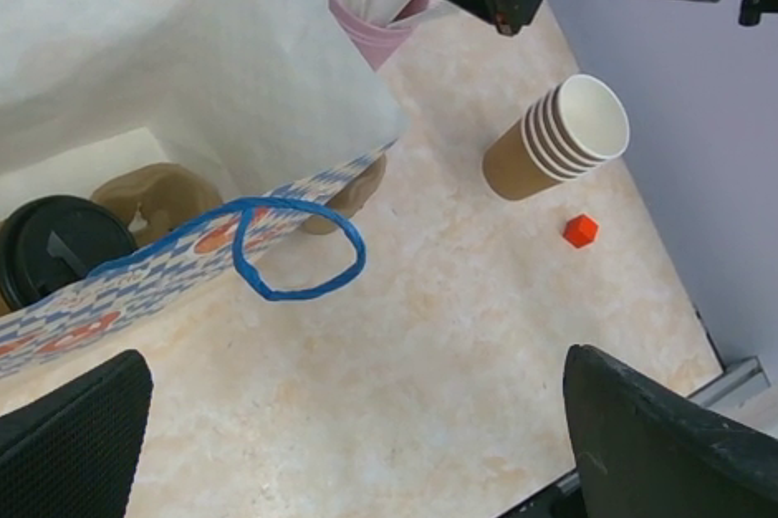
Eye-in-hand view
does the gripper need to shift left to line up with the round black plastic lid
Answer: Yes.
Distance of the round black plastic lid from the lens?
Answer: 41.5 cm.
